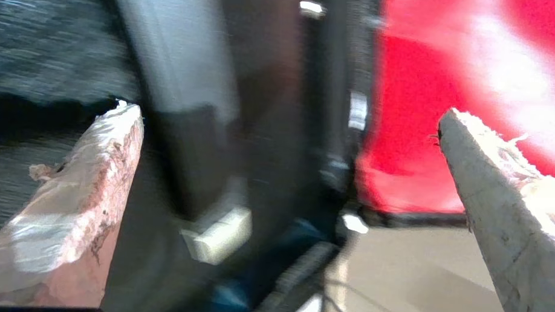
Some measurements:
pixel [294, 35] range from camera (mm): 189
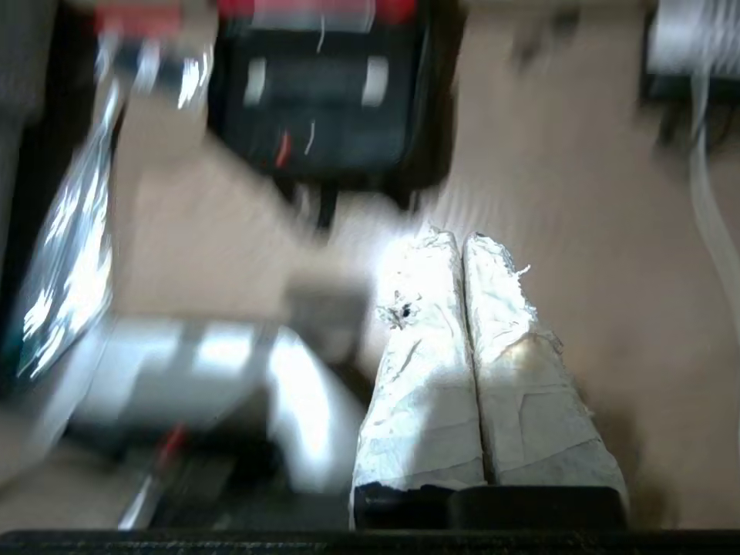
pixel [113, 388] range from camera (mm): 606
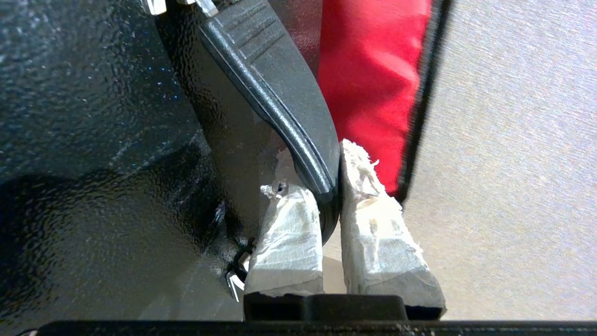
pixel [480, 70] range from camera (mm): 184
